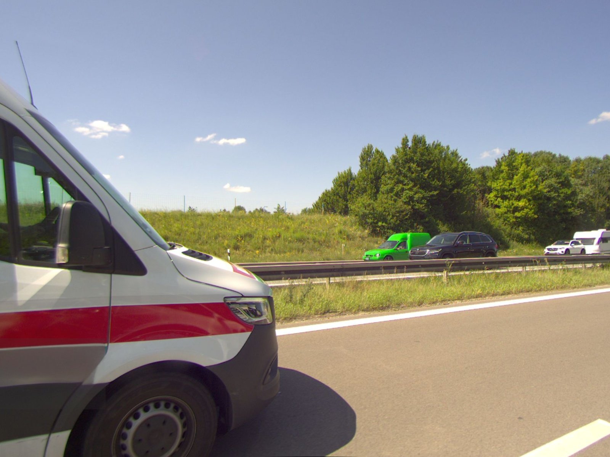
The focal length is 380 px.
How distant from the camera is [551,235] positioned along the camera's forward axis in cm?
5195

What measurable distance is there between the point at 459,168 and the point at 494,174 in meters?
14.8

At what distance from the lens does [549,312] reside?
686 cm

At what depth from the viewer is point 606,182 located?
57.8 metres

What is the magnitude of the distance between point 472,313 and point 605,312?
2566 mm

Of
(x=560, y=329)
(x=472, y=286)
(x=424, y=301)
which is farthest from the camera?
(x=472, y=286)

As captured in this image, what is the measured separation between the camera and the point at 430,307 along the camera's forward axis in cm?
717

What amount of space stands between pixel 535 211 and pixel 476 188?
8.32 meters

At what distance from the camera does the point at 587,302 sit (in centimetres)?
781

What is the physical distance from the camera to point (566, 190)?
54474mm

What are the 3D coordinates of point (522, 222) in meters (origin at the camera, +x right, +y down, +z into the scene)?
(31.42, -0.84, 51.60)

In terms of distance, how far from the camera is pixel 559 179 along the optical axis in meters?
53.9

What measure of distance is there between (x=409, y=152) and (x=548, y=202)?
2374cm

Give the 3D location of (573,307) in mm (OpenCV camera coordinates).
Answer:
(5542, 1533, 7344)

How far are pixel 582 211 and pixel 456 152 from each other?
28206 millimetres

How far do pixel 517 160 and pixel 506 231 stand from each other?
10126 millimetres

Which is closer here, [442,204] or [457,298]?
[457,298]

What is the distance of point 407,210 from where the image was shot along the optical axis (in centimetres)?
4028

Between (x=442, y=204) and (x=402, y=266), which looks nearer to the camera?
(x=402, y=266)

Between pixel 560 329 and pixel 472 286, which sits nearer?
pixel 560 329

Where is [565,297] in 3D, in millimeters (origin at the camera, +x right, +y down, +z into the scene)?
(6231, 1547, 8524)

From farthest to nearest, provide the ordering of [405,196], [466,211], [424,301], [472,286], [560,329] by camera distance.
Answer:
[466,211] → [405,196] → [472,286] → [424,301] → [560,329]

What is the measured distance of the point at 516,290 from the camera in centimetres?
945
